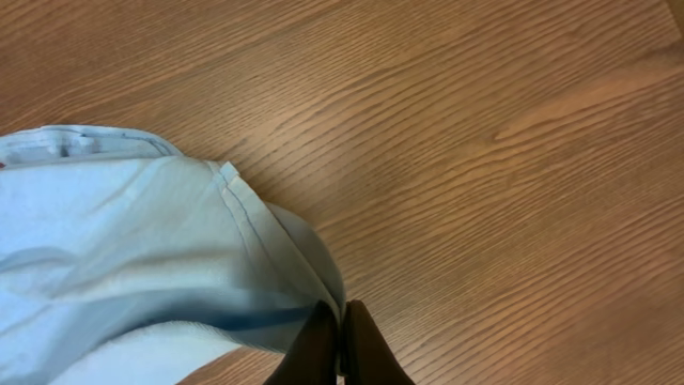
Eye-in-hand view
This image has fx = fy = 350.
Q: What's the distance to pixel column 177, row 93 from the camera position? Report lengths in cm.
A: 36.3 centimetres
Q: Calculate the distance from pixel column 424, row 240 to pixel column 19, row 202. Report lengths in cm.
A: 41.2 centimetres
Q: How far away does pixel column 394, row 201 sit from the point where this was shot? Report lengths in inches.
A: 15.0 inches
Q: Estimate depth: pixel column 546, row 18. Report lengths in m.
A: 0.388 metres
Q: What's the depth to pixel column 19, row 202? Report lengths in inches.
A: 13.2 inches
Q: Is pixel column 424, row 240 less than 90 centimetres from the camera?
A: yep
